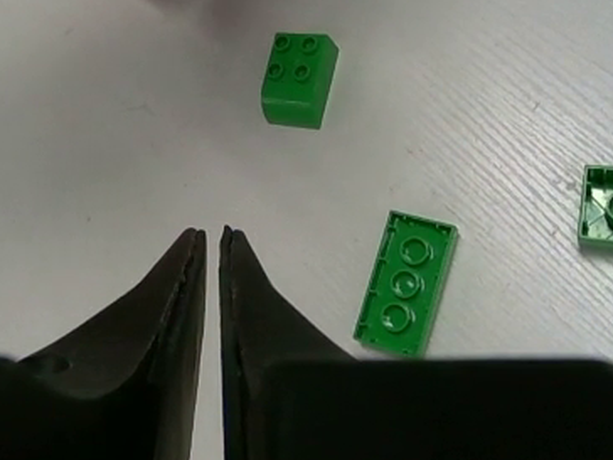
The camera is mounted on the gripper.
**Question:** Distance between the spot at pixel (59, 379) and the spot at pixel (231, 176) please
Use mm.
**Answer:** Around 311 millimetres.

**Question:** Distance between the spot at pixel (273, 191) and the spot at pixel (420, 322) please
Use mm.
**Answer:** Around 106 millimetres.

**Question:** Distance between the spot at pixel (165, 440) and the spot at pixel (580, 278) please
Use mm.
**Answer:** Around 267 millimetres.

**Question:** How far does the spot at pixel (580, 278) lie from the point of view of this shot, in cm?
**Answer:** Close to 30 centimetres.

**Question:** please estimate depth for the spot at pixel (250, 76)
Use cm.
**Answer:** Roughly 38 centimetres from the viewpoint.

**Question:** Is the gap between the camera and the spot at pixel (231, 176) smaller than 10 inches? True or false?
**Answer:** False

